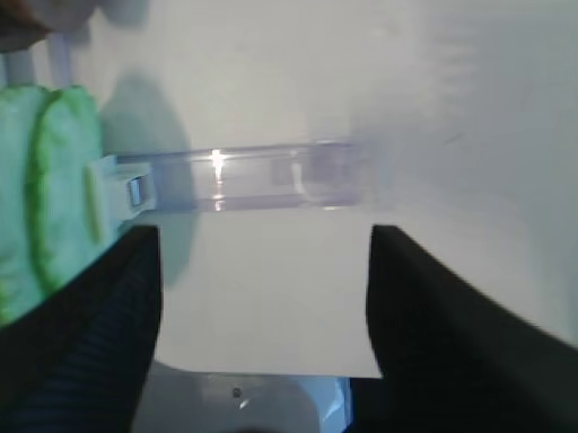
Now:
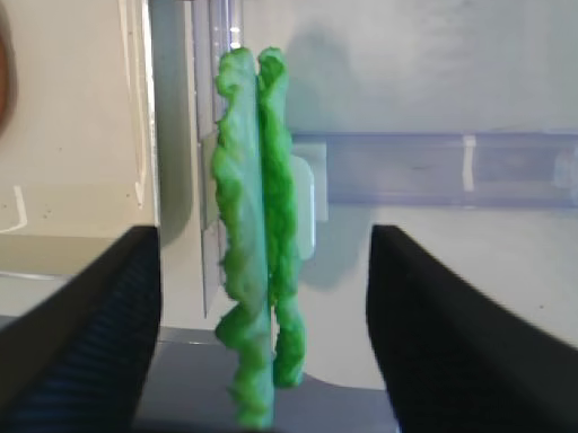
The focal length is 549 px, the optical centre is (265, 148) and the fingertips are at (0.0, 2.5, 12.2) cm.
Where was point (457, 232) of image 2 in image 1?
[262, 230]
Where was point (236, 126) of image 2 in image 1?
out of view
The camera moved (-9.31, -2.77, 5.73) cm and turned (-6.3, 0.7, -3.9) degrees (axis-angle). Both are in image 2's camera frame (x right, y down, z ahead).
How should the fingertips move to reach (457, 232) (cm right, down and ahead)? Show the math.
Same point in image 1: (262, 230)
Lens distortion: small
Corrected for the turn = (262, 230) rotated by (6.3, -0.7, 3.9) degrees = (252, 168)
Shift in x = 252 − 457 = -205 px
Pixels from centre = 252 − 265 = -13 px
Depth = (focal length × move right − pixels from centre × move ahead) / shift = (549 × (-9.31) − (-13) × 5.73) / (-205) = (-5111.19 − (-74.49)) / (-205) = -5036.7 / (-205) = 24.6 cm
Right of the camera = (x − centre x) × depth / focal length = (457 − 265) × 24.6 / 549 = 8.6 cm
Down from the camera = (y − centre y) × depth / focal length = (232 − 148) × 24.6 / 549 = 3.8 cm
From the fingertips = (right, down, depth) − fingertips = (8.6, 3.8, 24.6) − (0.0, 2.5, 12.2) = (8.6, 1.3, 12.4) cm
Would closing now pinch that exact spot? no
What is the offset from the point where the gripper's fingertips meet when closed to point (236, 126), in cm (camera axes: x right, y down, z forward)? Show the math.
Same point in image 1: out of view, so can't triangulate
Depth by eye ≈ 13.8 cm
Right of the camera = (x − centre x) × depth / focal length = (236 − 265) × 13.8 / 549 = -0.7 cm
Down from the camera = (y − centre y) × depth / focal length = (126 − 148) × 13.8 / 549 = -0.6 cm
From the fingertips = (right, down, depth) − fingertips = (-0.7, -0.6, 13.8) − (0.0, 2.5, 12.2) = (-0.7, -3.1, 1.6) cm
Would closing now pinch that exact spot? no
